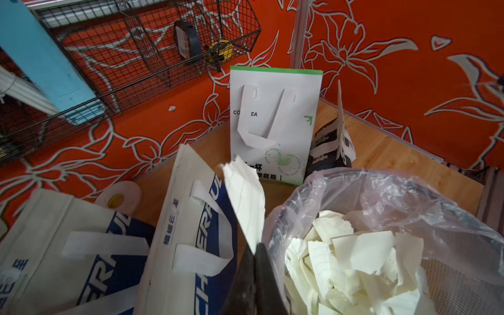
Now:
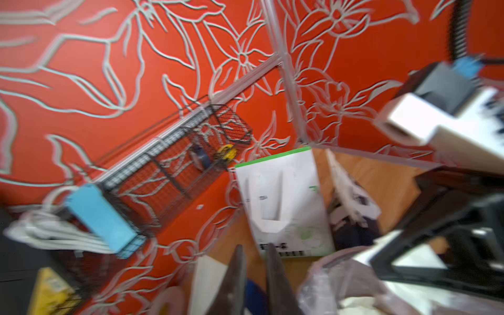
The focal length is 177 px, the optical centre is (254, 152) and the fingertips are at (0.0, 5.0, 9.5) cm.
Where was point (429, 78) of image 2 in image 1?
out of view
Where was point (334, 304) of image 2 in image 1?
[318, 210]
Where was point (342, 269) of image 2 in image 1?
[339, 182]
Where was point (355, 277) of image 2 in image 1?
[343, 193]
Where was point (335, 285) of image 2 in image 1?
[324, 195]
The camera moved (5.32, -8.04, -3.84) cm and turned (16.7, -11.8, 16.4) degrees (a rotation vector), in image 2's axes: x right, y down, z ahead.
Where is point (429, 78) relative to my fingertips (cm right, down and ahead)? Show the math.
In image 1: out of view, so can't triangulate
Estimated depth ≈ 11.5 cm
Right of the camera ≈ 11.4 cm
Down from the camera ≈ -4.5 cm
From the fingertips = (right, down, depth) − fingertips = (11.4, -4.5, 11.5) − (0.0, 5.0, 9.5) = (11.4, -9.5, 2.0) cm
Would closing now pinch that exact spot? no
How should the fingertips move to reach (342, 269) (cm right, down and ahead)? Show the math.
In image 1: (339, 182)
Lens distortion: small
Without the rotation = (339, 182) rotated by (-16.7, 11.8, -16.4) degrees = (414, 209)
Disparity in x = 414 − 342 = 72 px
Pixels from centre = 414 − 254 = 160 px
Depth = (focal length × move right − pixels from centre × move ahead) / disparity = (177 × 5.32 − 160 × (-3.84)) / 72 = (941.64 − (-614.4)) / 72 = 1556.04 / 72 = 21.6 cm
Right of the camera ≈ 10.7 cm
Down from the camera ≈ 13.4 cm
From the fingertips = (right, down, depth) − fingertips = (10.7, 13.4, 21.6) − (0.0, 5.0, 9.5) = (10.7, 8.4, 12.1) cm
Would closing now pinch that exact spot? no
